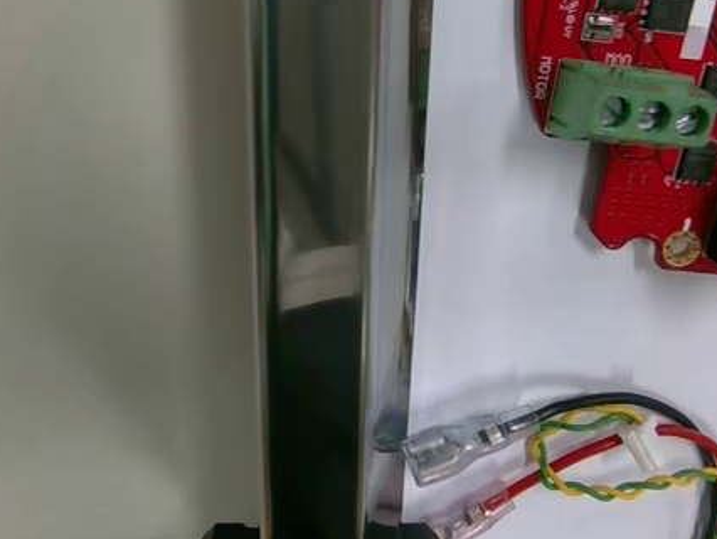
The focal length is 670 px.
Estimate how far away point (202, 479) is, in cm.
13.0
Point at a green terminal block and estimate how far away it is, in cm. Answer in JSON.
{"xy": [598, 103], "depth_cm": 10.8}
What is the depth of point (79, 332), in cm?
11.7
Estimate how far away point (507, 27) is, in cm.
11.0
